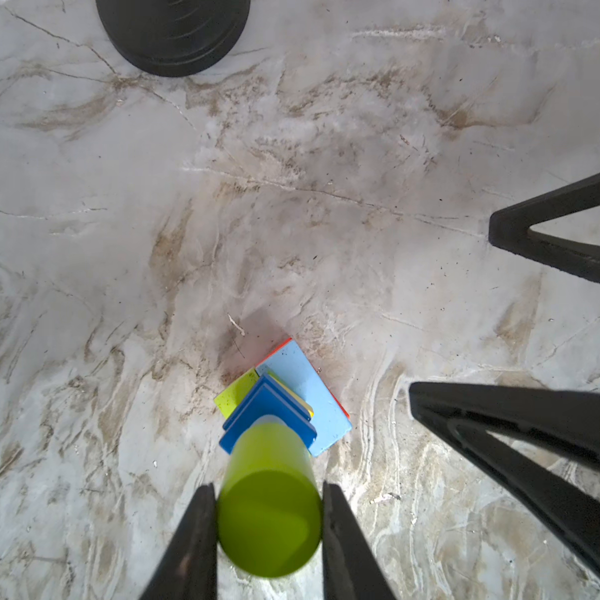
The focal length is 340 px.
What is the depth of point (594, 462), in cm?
6.9
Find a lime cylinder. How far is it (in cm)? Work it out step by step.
Pixel: (270, 503)
Edge pixels: (219, 496), (319, 496)
Size in the image = 319 - 219 = 100 px
Actual size ≈ 2.7 cm
Depth = focal length * actual size / size in the image = 340 * 2.7 / 100 = 9.2 cm
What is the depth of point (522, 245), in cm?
15.1
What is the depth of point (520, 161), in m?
0.25
